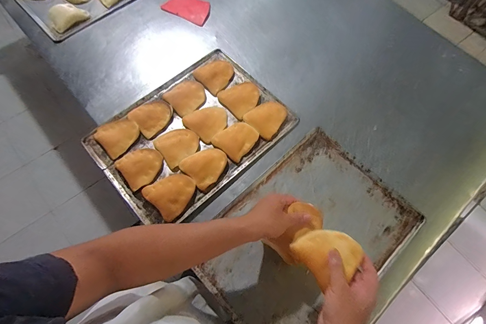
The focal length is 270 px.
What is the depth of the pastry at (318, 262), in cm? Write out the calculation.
Edge pixels: (309, 231), (350, 281)
Actual span ≈ 10.7 cm
Span in the image = √((350 - 309)² + (281 - 231)²) = 65 px
Distance from the camera = focal length · actual span / span in the image = 270 · 10.7 / 65 = 44.4 cm
